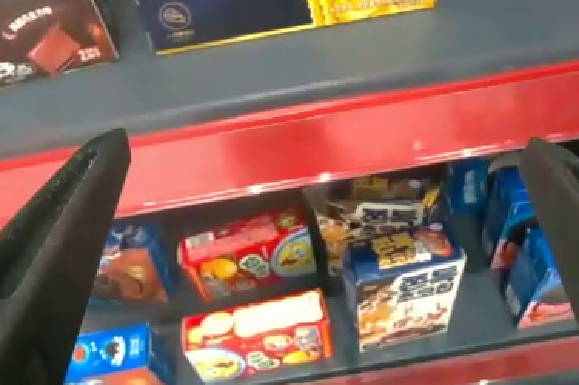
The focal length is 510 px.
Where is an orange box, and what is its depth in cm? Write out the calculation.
Position in the image: (245, 341)
Edges: (185, 353), (328, 322)
Size in pixels = √((328 - 185)² + (353 - 322)²) = 146 px
Physical size ≈ 14.4 cm
Depth = focal length · physical size / size in pixels = 510 · 14.4 / 146 = 50.3 cm
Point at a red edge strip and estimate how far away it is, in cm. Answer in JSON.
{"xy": [293, 145], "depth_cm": 25.6}
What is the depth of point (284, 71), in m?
0.265
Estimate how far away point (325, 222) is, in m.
0.534
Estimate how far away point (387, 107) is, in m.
0.252
